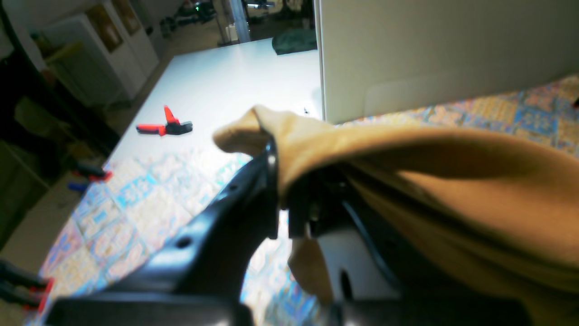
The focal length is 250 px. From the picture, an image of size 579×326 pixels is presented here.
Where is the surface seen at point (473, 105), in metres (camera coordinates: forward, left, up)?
(0.638, -0.471, 0.159)

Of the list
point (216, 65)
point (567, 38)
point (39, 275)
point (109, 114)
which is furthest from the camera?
point (109, 114)

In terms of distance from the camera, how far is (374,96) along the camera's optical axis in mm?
627

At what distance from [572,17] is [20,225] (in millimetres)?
2759

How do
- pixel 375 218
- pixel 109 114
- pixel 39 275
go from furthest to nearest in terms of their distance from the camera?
pixel 109 114 > pixel 39 275 > pixel 375 218

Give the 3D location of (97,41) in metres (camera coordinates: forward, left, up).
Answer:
(2.290, 1.860, 1.176)

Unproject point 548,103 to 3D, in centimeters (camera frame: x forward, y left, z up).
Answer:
(59.7, -63.0, 15.6)

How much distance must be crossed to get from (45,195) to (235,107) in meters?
1.908

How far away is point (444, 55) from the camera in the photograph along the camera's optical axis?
57.0cm

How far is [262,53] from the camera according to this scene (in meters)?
1.133

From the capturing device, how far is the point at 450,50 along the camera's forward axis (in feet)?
1.841

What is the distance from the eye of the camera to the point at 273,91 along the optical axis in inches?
34.16

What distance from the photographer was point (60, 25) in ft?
7.006

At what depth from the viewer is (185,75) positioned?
42.20 inches

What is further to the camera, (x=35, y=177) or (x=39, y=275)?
(x=35, y=177)

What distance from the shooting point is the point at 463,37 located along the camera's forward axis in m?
0.543

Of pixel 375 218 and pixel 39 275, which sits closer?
pixel 375 218

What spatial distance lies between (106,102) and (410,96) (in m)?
3.143

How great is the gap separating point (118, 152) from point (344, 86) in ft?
2.236

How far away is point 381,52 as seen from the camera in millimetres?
552

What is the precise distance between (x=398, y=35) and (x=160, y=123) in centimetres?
74.7

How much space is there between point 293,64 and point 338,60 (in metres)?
0.483

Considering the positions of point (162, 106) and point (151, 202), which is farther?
point (162, 106)
